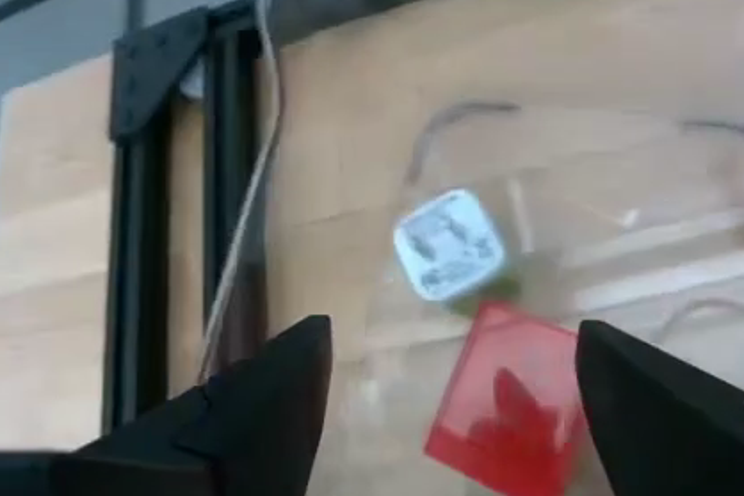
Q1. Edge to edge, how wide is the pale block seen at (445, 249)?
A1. Maybe 0.033 m.

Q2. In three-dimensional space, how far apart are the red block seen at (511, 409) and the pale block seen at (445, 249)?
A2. Looks like 0.056 m.

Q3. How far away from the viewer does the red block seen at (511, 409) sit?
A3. It's 0.184 m away.

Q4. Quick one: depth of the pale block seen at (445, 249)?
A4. It's 0.192 m away.

